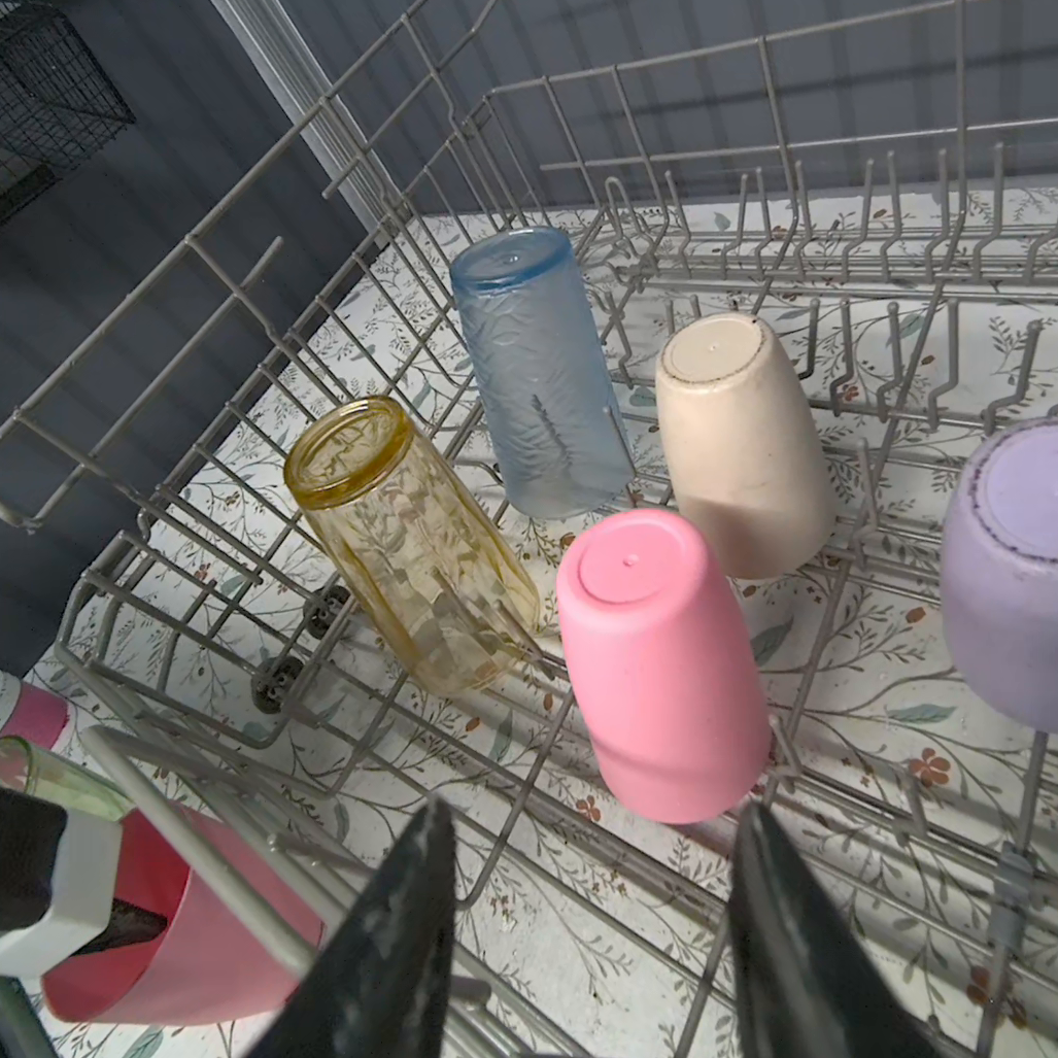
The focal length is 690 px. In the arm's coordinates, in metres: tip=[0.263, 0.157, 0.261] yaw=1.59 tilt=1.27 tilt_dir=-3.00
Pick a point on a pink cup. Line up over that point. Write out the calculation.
Pink cup: pixel (652, 623)
Going straight down, the gripper lands at: (834, 1048)
Error right in the image ~ -0.019 m
Error up in the image ~ 0.095 m
Image right, in the arm's axes = (cos(yaw), sin(yaw)) = (cos(1.59), sin(1.59)) = (-0.019, 1.000)
Image up, in the arm's axes = (-sin(yaw), cos(yaw)) = (-1.000, -0.019)
Move = error right * image right + error up * image up = -0.019 * (-0.019, 1.000) + 0.095 * (-1.000, -0.019) = (-0.095, -0.021) m
Target = tip + move = (0.263, 0.157) + (-0.095, -0.021) = (0.168, 0.136) m
Length of the move = sqrt((-0.095)**2 + (-0.021)**2) = 0.097 m
Lined up already (within 0.02 m)? 0.097 >= 0.02, so no
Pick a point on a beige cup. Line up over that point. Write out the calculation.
Beige cup: pixel (742, 443)
Going straight down, the gripper lands at: (834, 1048)
Error right in the image ~ 0.022 m, after correcting for the viewing angle (in raw pixels, the point is left of the landing spot)
Error up in the image ~ 0.176 m
Image right, in the arm's axes = (cos(yaw), sin(yaw)) = (cos(1.59), sin(1.59)) = (-0.019, 1.000)
Image up, in the arm's axes = (-sin(yaw), cos(yaw)) = (-1.000, -0.019)
Move = error right * image right + error up * image up = 0.022 * (-0.019, 1.000) + 0.176 * (-1.000, -0.019) = (-0.176, 0.019) m
Target = tip + move = (0.263, 0.157) + (-0.176, 0.019) = (0.087, 0.176) m
Length of the move = sqrt((-0.176)**2 + 0.019**2) = 0.177 m
Lined up already (within 0.02 m)? 0.177 >= 0.02, so no
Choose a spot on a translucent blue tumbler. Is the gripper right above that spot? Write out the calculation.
Translucent blue tumbler: pixel (515, 275)
Going straight down, the gripper lands at: (834, 1048)
Error right in the image ~ -0.064 m
Error up in the image ~ 0.265 m
Image right, in the arm's axes = (cos(yaw), sin(yaw)) = (cos(1.59), sin(1.59)) = (-0.019, 1.000)
Image up, in the arm's axes = (-sin(yaw), cos(yaw)) = (-1.000, -0.019)
Move = error right * image right + error up * image up = -0.064 * (-0.019, 1.000) + 0.265 * (-1.000, -0.019) = (-0.264, -0.069) m
Target = tip + move = (0.263, 0.157) + (-0.264, -0.069) = (-0.001, 0.088) m
Length of the move = sqrt((-0.264)**2 + (-0.069)**2) = 0.273 m
Lined up (within 0.02 m)? 0.273 >= 0.02, so no
